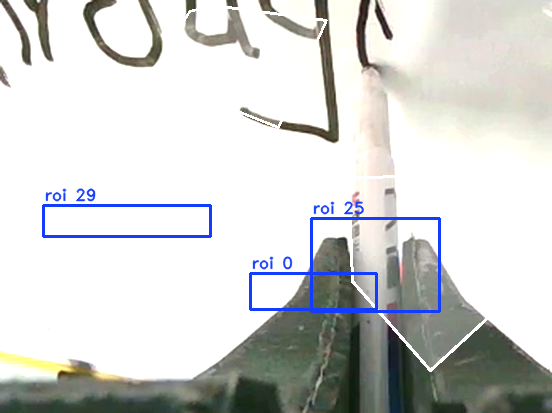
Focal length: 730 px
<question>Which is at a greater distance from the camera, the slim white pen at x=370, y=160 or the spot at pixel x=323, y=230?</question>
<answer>The spot at pixel x=323, y=230 is deeper.</answer>
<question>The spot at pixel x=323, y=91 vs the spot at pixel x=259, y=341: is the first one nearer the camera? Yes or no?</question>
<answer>no</answer>
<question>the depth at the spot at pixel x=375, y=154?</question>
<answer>It's about 15.5cm away.</answer>
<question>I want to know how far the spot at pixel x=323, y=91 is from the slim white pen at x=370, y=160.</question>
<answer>Approximately 3.9cm.</answer>
